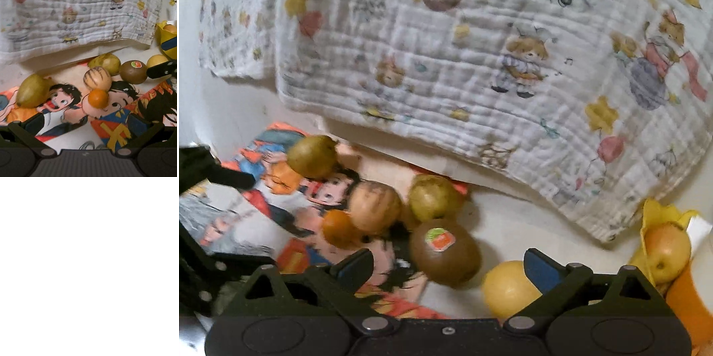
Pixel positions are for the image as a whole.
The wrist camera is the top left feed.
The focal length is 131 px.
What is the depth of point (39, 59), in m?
0.235
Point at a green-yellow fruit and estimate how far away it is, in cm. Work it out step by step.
Location: (105, 62)
Opposite edges: (93, 58), (119, 67)
Span in the image = √((119 − 93)² + (67 − 58)²) = 28 px
Physical span ≈ 6.1 cm
Distance from the camera = focal length × physical span / span in the image = 131 × 6.1 / 28 = 28.5 cm
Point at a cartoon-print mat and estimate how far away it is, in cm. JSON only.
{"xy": [67, 118], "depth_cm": 21.0}
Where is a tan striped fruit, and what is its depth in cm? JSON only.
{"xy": [97, 78], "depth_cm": 23.1}
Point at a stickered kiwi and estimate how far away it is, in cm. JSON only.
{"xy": [134, 72], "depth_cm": 24.8}
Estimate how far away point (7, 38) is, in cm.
14.6
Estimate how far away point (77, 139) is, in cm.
17.5
